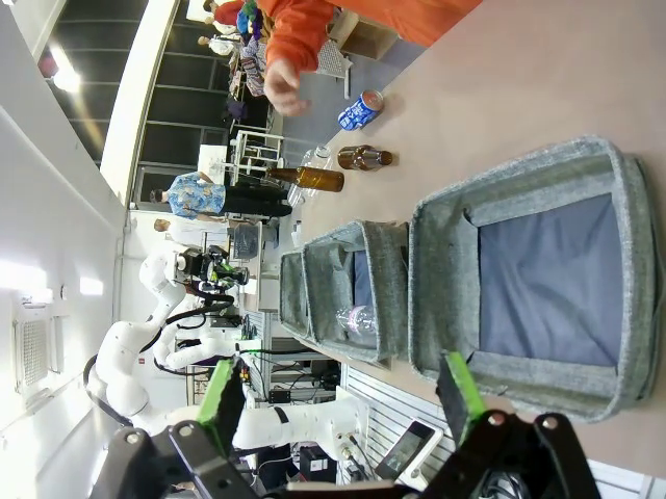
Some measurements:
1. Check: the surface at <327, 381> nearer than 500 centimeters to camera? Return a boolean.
True
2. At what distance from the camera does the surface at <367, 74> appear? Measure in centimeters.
286.4 centimeters.
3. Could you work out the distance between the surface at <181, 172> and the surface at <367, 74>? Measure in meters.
3.894 meters.
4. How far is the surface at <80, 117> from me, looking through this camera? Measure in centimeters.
436.4 centimeters.
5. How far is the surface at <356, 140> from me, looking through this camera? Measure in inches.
33.9 inches.
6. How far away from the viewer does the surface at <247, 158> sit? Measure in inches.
204.4 inches.
